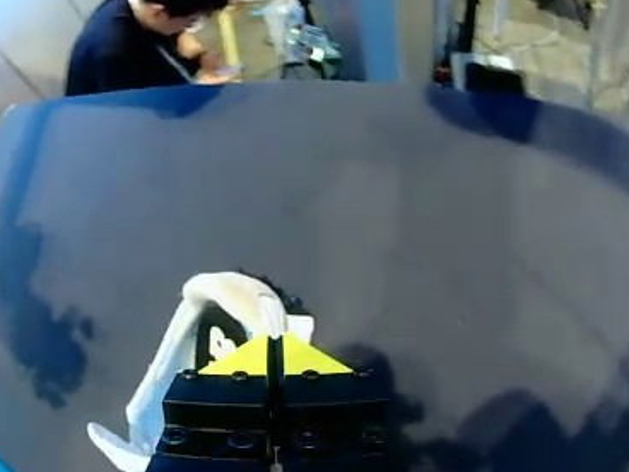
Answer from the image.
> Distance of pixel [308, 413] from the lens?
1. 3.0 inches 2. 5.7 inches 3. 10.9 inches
1
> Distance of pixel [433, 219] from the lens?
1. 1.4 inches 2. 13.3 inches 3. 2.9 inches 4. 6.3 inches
2
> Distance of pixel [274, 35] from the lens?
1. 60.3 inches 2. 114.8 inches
1
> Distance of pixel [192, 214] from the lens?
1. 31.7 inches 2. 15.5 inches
2
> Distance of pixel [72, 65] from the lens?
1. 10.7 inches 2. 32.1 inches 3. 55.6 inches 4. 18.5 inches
2
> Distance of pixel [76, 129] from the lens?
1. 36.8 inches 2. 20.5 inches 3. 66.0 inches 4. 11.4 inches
2
